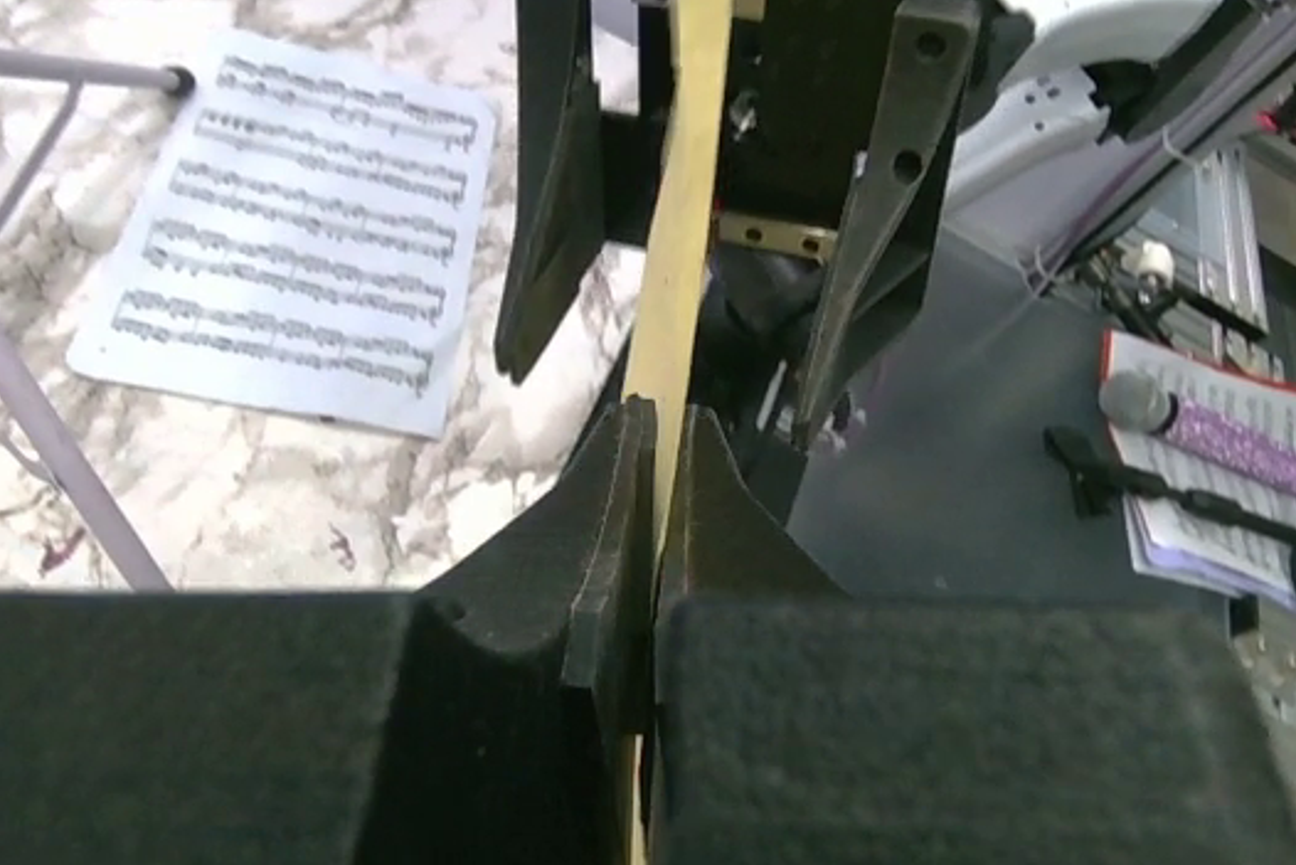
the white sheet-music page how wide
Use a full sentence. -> In reality, the white sheet-music page is 208 millimetres wide.
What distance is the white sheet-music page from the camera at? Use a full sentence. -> The distance between the lens and the white sheet-music page is 636 millimetres.
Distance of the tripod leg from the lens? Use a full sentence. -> Seen from the camera, the tripod leg lies at a depth of 373 millimetres.
